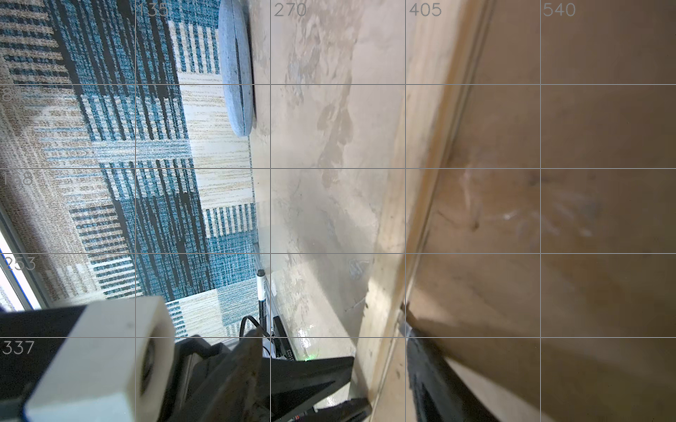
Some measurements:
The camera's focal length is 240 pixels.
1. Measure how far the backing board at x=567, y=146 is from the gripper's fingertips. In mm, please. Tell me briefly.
My estimate: 92 mm.
